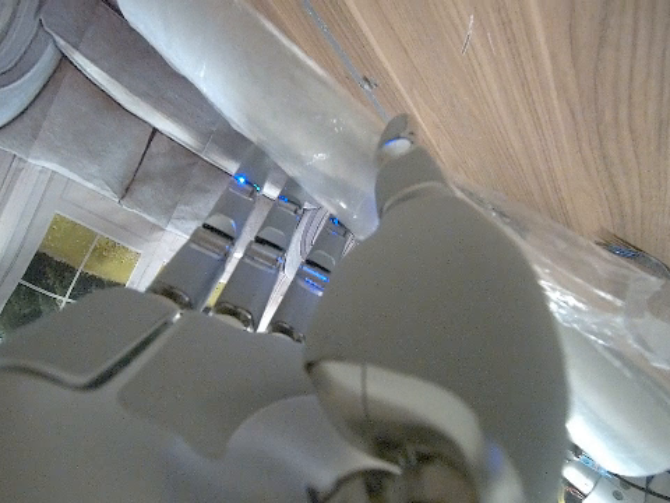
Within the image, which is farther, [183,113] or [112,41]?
[183,113]

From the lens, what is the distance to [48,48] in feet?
1.547

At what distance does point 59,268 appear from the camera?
0.566 meters

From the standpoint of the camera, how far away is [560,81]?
22.5cm

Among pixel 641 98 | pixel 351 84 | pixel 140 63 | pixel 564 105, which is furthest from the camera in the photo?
pixel 140 63

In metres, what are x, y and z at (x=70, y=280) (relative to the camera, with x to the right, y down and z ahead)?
(-0.493, 0.050, 0.571)

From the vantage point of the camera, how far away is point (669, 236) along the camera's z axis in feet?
0.907

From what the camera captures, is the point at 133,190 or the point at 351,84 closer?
the point at 351,84

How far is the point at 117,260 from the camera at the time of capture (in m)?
0.596

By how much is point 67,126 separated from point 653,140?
74.9 cm

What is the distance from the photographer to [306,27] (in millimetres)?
418

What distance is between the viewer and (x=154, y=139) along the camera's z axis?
0.599 metres

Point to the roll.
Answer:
[289, 112]

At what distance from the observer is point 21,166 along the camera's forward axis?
20.21 inches

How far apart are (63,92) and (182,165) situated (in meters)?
0.194

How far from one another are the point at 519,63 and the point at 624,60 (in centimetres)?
6.5

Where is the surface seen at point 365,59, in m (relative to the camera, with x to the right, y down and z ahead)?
(0.036, -0.216, 0.386)

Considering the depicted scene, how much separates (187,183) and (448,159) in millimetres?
491
